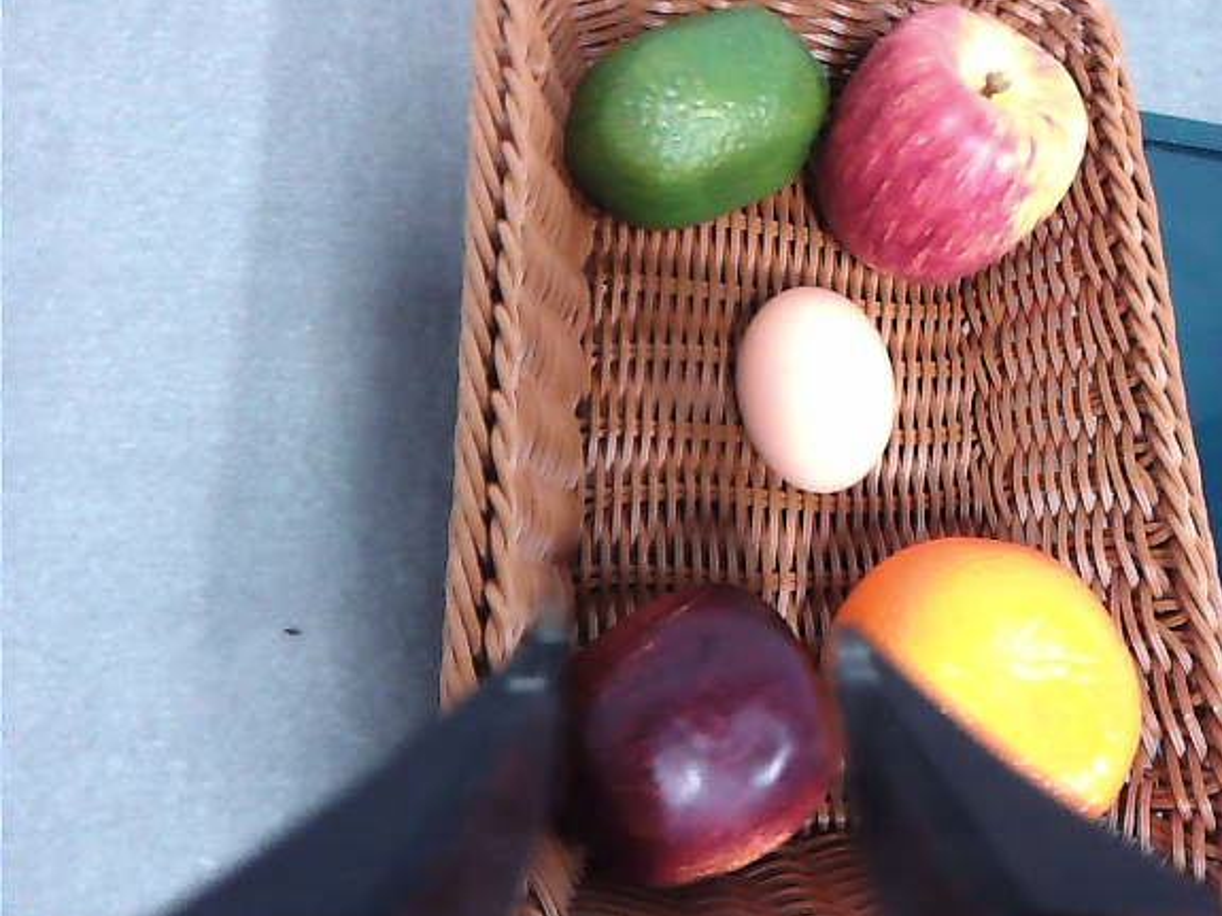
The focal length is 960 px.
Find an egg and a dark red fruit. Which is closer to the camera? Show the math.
Egg: at (819, 389), depth ≈ 25.7 cm
Dark red fruit: at (702, 732), depth ≈ 20.2 cm
Compare the depths: 20.2 < 25.7
Closer: dark red fruit
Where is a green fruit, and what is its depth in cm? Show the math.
Pixel: (696, 111)
Edges: (568, 167), (826, 68)
Span in pixels = sqrt((826 - 568)^2 + (167 - 68)^2) = 276 px
Physical span ≈ 8.0 cm
Depth = focal length * physical span / span in pixels = 960 * 8.0 / 276 = 27.8 cm
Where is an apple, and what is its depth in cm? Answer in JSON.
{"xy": [951, 141], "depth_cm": 25.5}
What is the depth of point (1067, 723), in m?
0.223
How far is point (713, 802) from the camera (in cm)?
20.1
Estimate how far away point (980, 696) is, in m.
0.223
